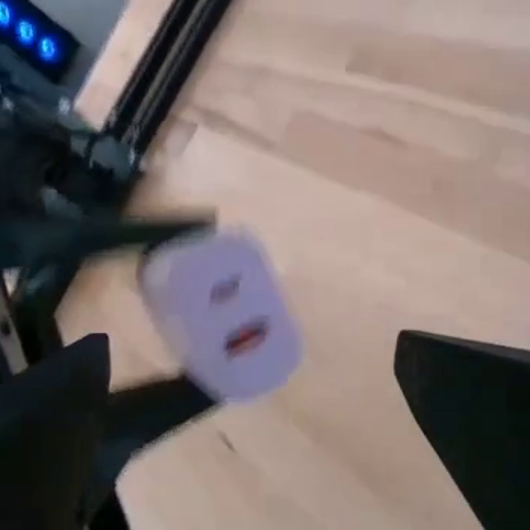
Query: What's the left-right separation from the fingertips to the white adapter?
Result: About 0.5 inches to the left.
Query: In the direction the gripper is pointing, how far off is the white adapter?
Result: I'd say 1.0 inches.
